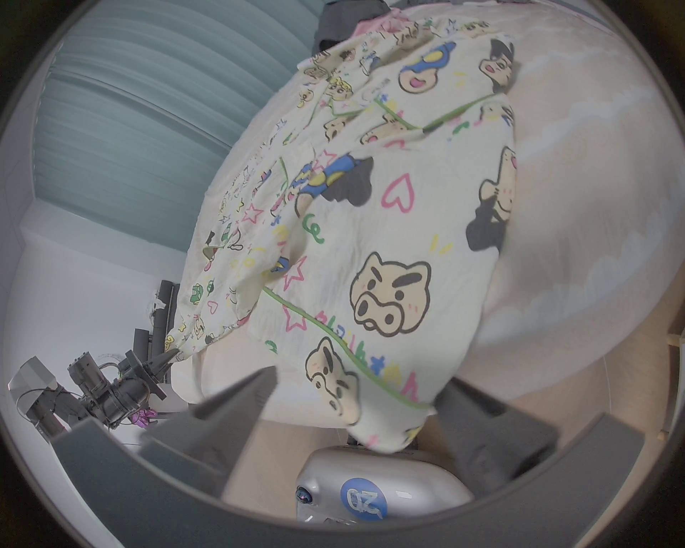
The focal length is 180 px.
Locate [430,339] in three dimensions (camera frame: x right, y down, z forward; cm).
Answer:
(3.9, 2.9, 7.5)

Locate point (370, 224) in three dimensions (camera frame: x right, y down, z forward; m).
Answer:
(0.016, -0.027, 0.099)

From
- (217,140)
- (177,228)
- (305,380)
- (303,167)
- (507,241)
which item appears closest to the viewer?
(507,241)

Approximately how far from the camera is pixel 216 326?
0.215 m

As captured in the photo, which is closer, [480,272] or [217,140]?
[480,272]

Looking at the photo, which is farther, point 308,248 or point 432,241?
point 308,248

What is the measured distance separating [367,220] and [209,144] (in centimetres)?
183.6

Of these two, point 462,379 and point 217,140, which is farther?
point 217,140

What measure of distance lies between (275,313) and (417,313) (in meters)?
0.108

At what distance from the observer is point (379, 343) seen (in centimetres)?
8.9

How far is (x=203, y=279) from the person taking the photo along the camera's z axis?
0.263 meters

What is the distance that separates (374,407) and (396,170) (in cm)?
12.9

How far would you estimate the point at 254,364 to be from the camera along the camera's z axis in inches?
6.12

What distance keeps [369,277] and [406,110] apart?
0.124 metres

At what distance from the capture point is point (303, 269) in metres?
0.122

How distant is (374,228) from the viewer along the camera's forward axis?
9.8cm

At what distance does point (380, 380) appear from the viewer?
0.275 feet

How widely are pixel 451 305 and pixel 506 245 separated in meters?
0.035

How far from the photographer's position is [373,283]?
0.095 meters

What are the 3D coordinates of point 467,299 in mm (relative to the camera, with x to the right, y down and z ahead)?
(53, 11, 68)

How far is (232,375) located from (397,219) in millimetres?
236

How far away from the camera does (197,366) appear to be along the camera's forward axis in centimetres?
28.7

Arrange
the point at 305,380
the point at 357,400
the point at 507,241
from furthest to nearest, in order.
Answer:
the point at 305,380 > the point at 357,400 > the point at 507,241
